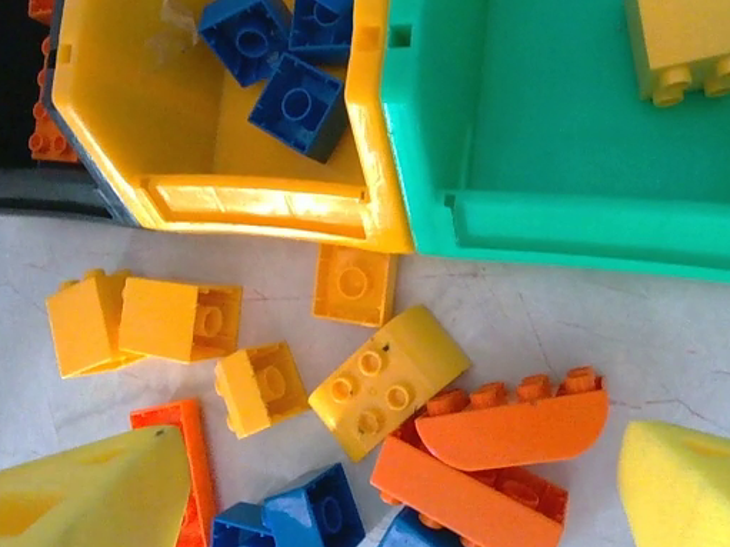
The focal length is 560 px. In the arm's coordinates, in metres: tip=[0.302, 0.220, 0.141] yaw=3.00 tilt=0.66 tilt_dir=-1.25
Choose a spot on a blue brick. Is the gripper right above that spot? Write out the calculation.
Blue brick: pixel (315, 524)
Going straight down, the gripper lands at: (510, 373)
Gap right in the image ~ -0.068 m
Gap up in the image ~ -0.053 m
Image right, in the arm's axes = (cos(yaw), sin(yaw)) = (cos(3.00), sin(3.00)) = (-0.990, 0.141)
Image up, in the arm's axes = (-sin(yaw), cos(yaw)) = (-0.141, -0.990)
Move = gap right * image right + gap up * image up = -0.068 * (-0.990, 0.141) + (-0.053) * (-0.141, -0.990) = (0.075, 0.043) m
Goal = tip + move = (0.302, 0.220) + (0.075, 0.043) = (0.377, 0.263) m
Distance to move = sqrt(0.075**2 + 0.043**2) = 0.086 m
Lined up (within 0.02 m)? 0.086 >= 0.02, so no
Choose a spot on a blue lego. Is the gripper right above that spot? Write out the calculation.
Blue lego: pixel (245, 24)
Going straight down, the gripper lands at: (510, 373)
Gap right in the image ~ -0.094 m
Gap up in the image ~ 0.138 m
Image right, in the arm's axes = (cos(yaw), sin(yaw)) = (cos(3.00), sin(3.00)) = (-0.990, 0.141)
Image up, in the arm's axes = (-sin(yaw), cos(yaw)) = (-0.141, -0.990)
Move = gap right * image right + gap up * image up = -0.094 * (-0.990, 0.141) + 0.138 * (-0.141, -0.990) = (0.074, -0.150) m
Goal = tip + move = (0.302, 0.220) + (0.074, -0.150) = (0.376, 0.070) m
Distance to move = sqrt(0.074**2 + (-0.150)**2) = 0.167 m
Lined up (within 0.02 m)? 0.167 >= 0.02, so no
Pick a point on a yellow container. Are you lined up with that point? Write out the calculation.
Yellow container: pixel (149, 103)
Going straight down, the gripper lands at: (510, 373)
Gap right in the image ~ -0.125 m
Gap up in the image ~ 0.103 m
Image right, in the arm's axes = (cos(yaw), sin(yaw)) = (cos(3.00), sin(3.00)) = (-0.990, 0.141)
Image up, in the arm's axes = (-sin(yaw), cos(yaw)) = (-0.141, -0.990)
Move = gap right * image right + gap up * image up = -0.125 * (-0.990, 0.141) + 0.103 * (-0.141, -0.990) = (0.109, -0.120) m
Goal = tip + move = (0.302, 0.220) + (0.109, -0.120) = (0.411, 0.100) m
Distance to move = sqrt(0.109**2 + (-0.120)**2) = 0.162 m
Lined up (within 0.02 m)? 0.162 >= 0.02, so no
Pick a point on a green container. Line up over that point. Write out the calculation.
Green container: pixel (533, 154)
Going straight down, the gripper lands at: (510, 373)
Gap right in the image ~ 0.013 m
Gap up in the image ~ 0.082 m
Image right, in the arm's axes = (cos(yaw), sin(yaw)) = (cos(3.00), sin(3.00)) = (-0.990, 0.141)
Image up, in the arm's axes = (-sin(yaw), cos(yaw)) = (-0.141, -0.990)
Move = gap right * image right + gap up * image up = 0.013 * (-0.990, 0.141) + 0.082 * (-0.141, -0.990) = (-0.024, -0.079) m
Goal = tip + move = (0.302, 0.220) + (-0.024, -0.079) = (0.278, 0.141) m
Distance to move = sqrt((-0.024)**2 + (-0.079)**2) = 0.083 m
Lined up already (within 0.02 m)? 0.083 >= 0.02, so no
